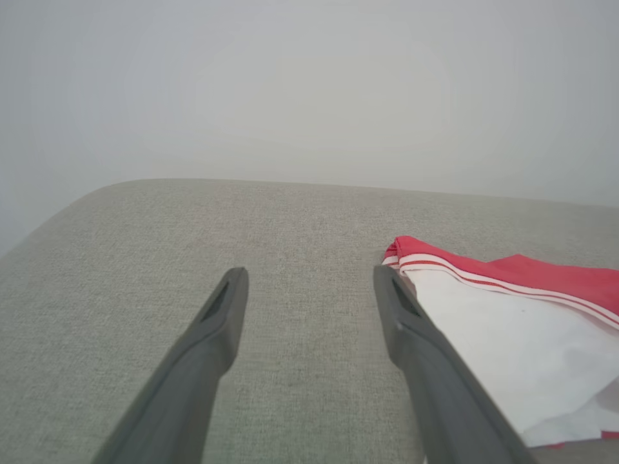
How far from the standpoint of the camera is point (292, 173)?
60.8cm

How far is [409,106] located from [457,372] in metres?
0.55

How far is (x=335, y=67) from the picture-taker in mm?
506

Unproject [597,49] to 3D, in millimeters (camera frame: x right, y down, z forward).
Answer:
(471, -299, 474)

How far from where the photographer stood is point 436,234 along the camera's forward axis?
32.7 cm

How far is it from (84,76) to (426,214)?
1.951 ft

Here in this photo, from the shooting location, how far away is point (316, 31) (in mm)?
477

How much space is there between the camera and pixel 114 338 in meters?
0.22

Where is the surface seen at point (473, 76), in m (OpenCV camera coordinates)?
(0.274, -0.260, 0.507)

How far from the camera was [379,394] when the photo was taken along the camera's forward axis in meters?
0.19

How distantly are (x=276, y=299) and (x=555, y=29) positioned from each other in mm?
594

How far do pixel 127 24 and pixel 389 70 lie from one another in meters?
0.42

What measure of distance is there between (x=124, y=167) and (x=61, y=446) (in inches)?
21.79

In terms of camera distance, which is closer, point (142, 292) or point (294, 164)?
point (142, 292)

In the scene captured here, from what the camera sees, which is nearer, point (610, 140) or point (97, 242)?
point (97, 242)

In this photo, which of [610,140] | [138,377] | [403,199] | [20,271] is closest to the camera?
[138,377]

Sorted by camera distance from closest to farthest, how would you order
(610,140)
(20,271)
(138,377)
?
(138,377) < (20,271) < (610,140)

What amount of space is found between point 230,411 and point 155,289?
0.13m

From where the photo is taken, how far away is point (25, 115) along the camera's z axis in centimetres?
55.8

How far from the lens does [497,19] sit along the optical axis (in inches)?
18.00

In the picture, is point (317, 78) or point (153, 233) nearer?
point (153, 233)

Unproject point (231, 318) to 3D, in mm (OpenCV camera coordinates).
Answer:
(-20, 22, 83)

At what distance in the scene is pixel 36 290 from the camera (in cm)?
26.7
